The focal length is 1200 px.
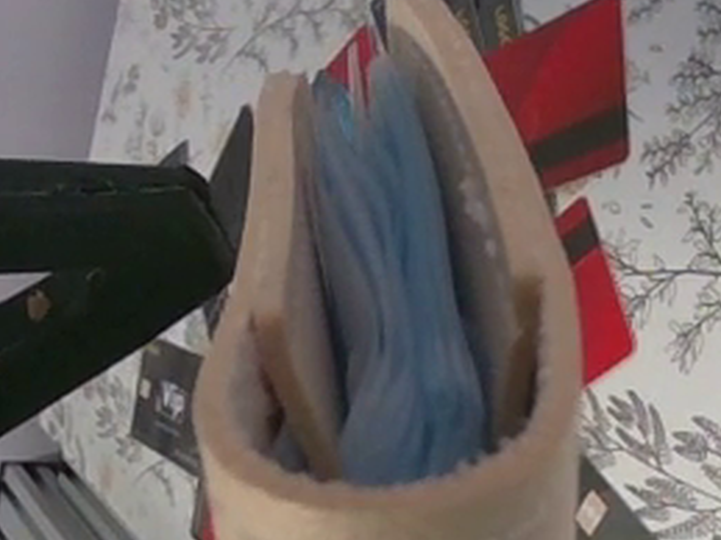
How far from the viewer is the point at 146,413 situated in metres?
0.601

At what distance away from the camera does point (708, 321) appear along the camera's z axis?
1.014 feet

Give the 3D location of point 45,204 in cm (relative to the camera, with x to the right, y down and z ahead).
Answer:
(-3.3, -0.7, 12.8)

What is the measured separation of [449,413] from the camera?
2.41 inches

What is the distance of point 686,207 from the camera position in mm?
322

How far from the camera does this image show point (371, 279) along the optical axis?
69mm

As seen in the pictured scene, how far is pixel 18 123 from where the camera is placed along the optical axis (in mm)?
723

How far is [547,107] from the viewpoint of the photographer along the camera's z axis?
373 mm

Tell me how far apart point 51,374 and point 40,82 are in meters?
0.608

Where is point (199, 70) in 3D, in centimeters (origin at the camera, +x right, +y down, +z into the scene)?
(-7.7, -9.5, 59.9)

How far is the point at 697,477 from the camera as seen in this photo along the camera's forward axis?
0.994ft

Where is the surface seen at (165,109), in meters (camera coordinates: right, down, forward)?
(-0.099, -0.080, 0.629)

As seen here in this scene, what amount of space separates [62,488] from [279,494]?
0.692 m

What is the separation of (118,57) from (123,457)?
8.96 inches

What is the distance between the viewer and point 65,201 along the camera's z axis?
12.9cm

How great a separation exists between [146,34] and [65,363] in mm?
537

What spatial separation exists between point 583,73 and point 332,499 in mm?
333
